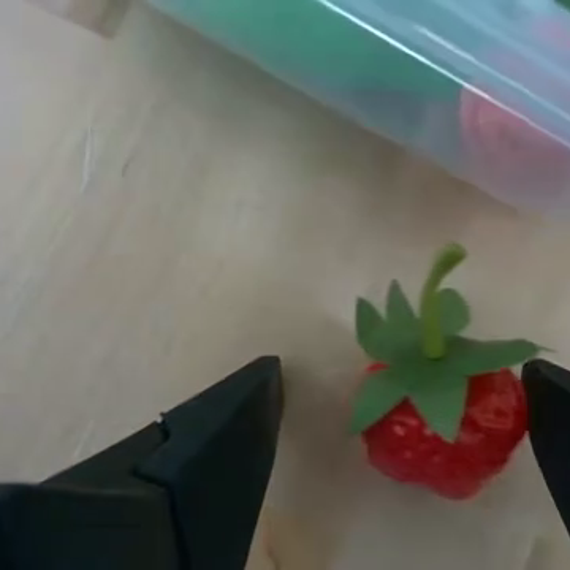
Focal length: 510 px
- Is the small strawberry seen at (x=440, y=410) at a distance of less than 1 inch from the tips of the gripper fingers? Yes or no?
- Yes.
